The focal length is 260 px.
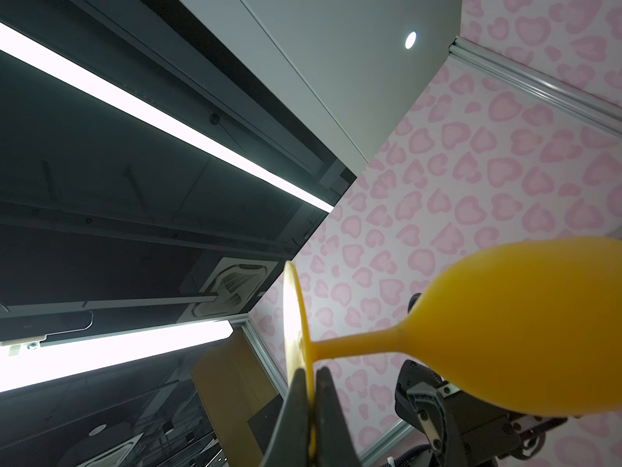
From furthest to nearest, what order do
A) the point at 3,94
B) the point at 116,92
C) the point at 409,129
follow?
1. the point at 3,94
2. the point at 116,92
3. the point at 409,129

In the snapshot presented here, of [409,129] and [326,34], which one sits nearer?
[409,129]

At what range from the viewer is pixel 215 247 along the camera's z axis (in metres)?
2.566

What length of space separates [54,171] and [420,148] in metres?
2.519

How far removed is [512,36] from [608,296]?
0.756 meters

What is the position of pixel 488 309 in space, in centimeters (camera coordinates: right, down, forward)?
(7.0, 2.8, 10.3)

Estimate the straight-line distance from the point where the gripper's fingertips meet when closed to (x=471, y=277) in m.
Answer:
0.081

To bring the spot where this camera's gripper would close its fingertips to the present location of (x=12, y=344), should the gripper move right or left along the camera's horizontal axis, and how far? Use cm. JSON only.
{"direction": "left", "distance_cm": 43.4}

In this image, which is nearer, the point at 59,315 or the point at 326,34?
the point at 59,315

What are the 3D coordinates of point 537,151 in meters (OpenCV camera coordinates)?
(0.537, -0.181, 0.625)

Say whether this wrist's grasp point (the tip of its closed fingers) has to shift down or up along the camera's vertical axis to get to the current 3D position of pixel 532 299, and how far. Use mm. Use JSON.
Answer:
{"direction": "up", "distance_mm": 28}

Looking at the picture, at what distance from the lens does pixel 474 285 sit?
110 millimetres

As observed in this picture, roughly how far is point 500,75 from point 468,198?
296mm

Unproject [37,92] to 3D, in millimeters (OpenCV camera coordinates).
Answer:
(-1706, -827, 1620)

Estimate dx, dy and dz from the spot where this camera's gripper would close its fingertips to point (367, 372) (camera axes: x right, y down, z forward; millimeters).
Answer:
(164, 322, 652)

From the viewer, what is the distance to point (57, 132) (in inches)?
70.71

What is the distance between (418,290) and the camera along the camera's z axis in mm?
715

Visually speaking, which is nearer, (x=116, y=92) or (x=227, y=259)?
(x=116, y=92)

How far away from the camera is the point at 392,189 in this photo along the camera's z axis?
785 millimetres

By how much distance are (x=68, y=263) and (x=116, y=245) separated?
0.360m

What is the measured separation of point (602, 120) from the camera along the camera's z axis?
55.8 cm

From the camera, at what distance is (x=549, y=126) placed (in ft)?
2.030

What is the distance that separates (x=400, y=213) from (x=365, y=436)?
23.35 inches

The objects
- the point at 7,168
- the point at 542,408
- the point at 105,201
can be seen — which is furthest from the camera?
the point at 105,201

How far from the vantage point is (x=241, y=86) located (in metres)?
2.121

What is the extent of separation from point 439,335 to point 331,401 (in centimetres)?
5.9

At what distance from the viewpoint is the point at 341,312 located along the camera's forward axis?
0.810 meters
